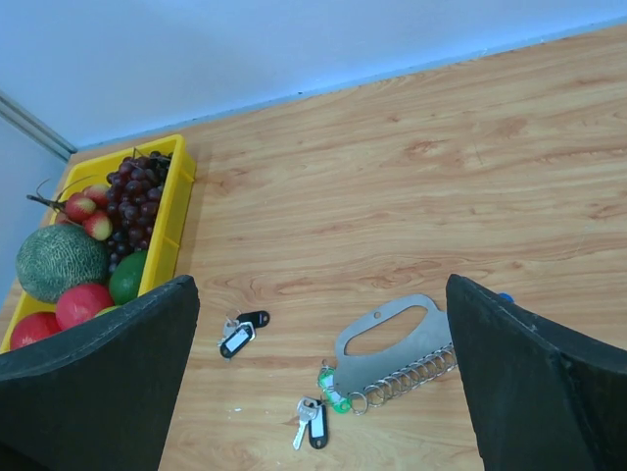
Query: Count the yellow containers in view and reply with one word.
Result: One
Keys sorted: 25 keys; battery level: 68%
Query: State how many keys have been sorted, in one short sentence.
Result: 25 keys have been sorted.
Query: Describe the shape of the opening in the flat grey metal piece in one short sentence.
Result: The opening is a long, rounded oval.
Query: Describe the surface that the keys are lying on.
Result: The keys are lying on a light brown surface with a wood-grain pattern.
Query: Which object, point (430, 209) or the black tag near (313, 422), has more distance to the camera?
Result: Point (430, 209)
Query: Quick one: depth of the green tag near (332, 391)?
Result: 45.4 cm
